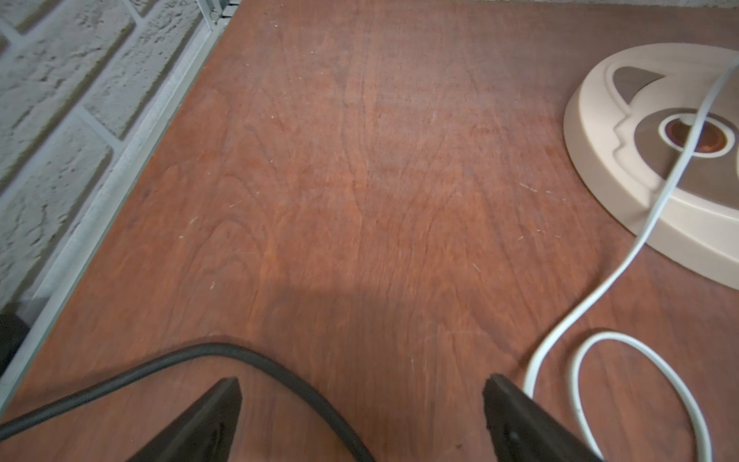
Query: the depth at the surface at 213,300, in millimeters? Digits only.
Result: 162
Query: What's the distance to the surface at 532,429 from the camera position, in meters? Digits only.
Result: 0.068
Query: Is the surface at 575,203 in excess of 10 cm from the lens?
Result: yes
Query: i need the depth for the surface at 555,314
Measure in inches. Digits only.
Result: 6.1
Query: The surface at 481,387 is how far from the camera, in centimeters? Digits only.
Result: 13.9
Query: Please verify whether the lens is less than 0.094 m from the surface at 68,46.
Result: no
